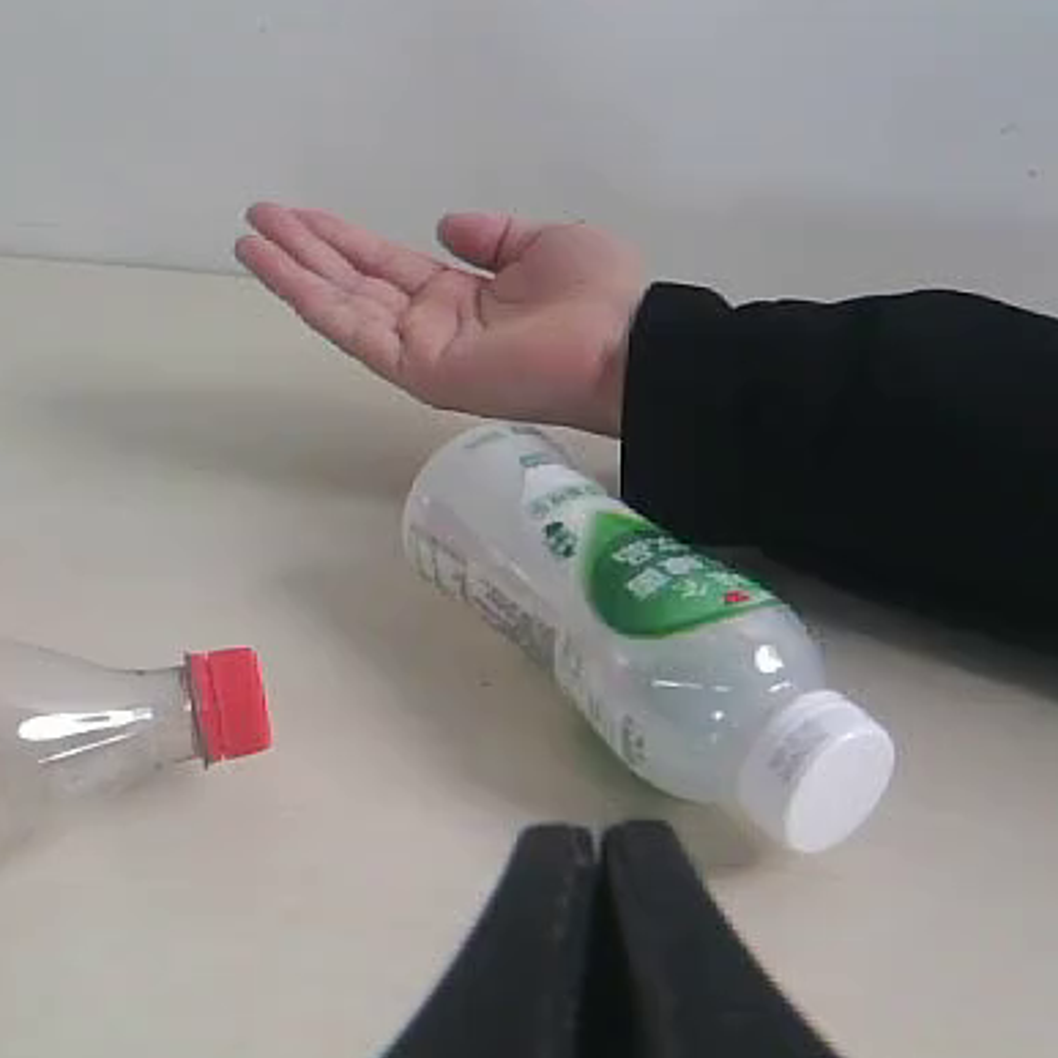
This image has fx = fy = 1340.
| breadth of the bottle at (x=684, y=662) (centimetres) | 6 |
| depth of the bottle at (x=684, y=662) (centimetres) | 36 |
